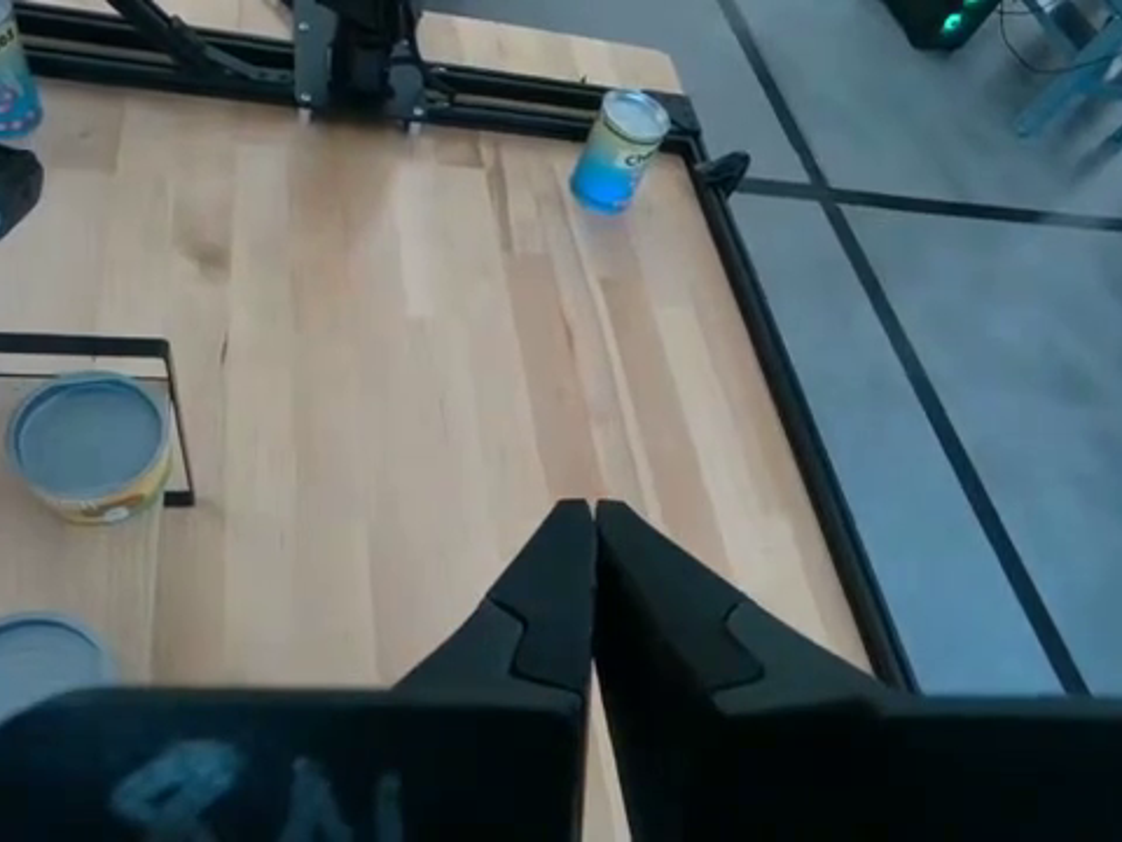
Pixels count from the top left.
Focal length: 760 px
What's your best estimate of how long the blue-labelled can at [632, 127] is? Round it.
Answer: ~11 cm.
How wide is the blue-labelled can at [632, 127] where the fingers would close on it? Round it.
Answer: ~6 cm.
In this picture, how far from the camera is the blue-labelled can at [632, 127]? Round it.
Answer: ~71 cm.
